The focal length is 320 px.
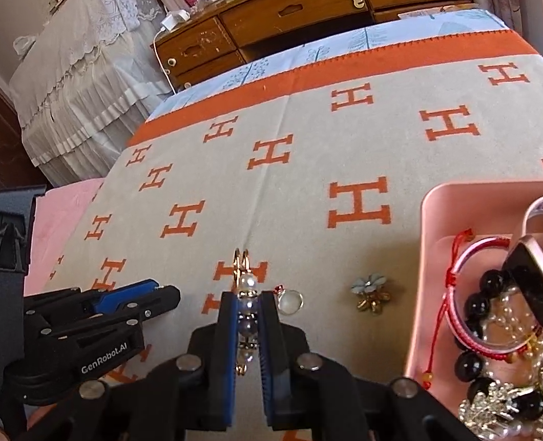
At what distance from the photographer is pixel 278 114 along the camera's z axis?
0.350 metres

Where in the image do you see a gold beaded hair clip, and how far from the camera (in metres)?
(246, 301), 0.121 metres

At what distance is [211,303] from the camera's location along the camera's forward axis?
0.222 metres

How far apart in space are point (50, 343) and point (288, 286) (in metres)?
0.150

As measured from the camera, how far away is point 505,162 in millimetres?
179

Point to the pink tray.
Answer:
(430, 276)

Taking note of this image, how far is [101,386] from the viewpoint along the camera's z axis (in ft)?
0.207

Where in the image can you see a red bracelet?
[465, 301]

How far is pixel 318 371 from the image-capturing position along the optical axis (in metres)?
0.076

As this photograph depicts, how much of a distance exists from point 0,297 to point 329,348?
0.564 feet

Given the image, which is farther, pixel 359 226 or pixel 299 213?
pixel 299 213

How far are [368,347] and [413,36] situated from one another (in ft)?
1.303

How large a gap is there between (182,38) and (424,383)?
124.3 centimetres

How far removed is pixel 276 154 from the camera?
0.301m

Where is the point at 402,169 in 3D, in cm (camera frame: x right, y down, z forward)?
(10.0, -3.8, 22.0)

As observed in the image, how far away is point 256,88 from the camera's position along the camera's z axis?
42.6 cm

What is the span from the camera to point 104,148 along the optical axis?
4.850 ft

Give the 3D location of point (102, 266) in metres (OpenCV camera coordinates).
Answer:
(-0.194, 0.053, 0.322)

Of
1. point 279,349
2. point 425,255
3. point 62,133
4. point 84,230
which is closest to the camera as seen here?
point 279,349
